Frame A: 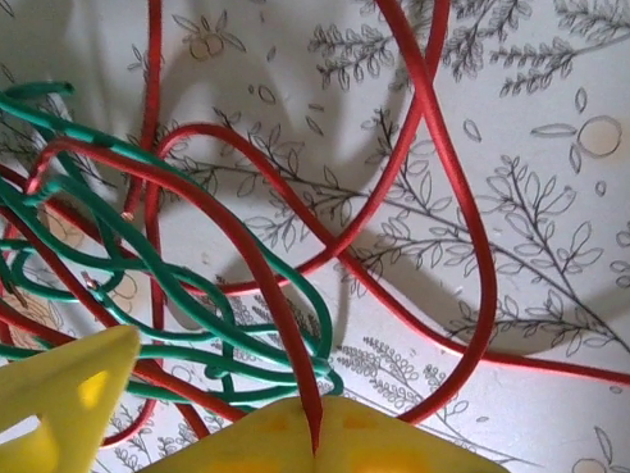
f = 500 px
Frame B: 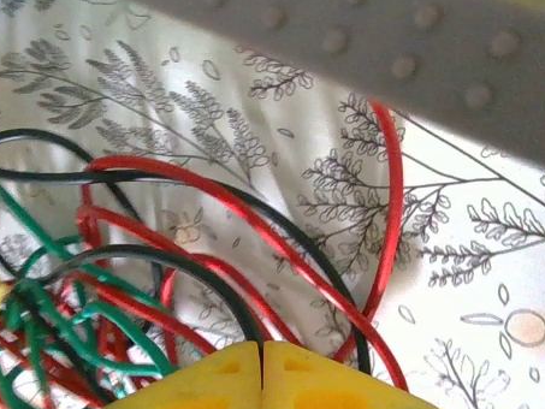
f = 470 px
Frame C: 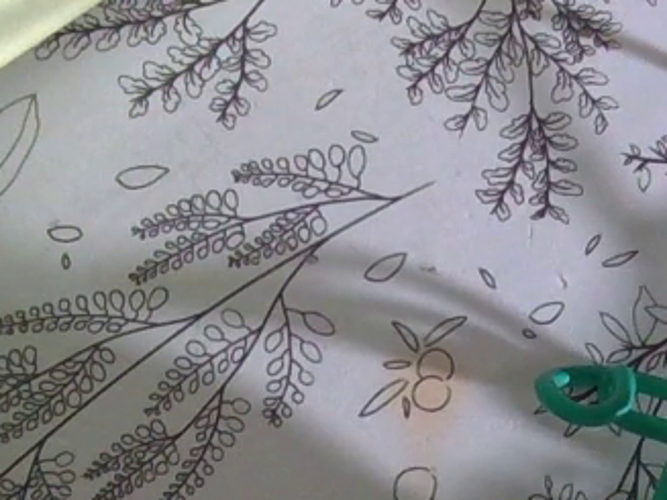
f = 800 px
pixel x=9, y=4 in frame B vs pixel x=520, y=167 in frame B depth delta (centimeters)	4.5
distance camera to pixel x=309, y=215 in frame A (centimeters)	12.8
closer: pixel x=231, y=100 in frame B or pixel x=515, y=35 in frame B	pixel x=515, y=35 in frame B
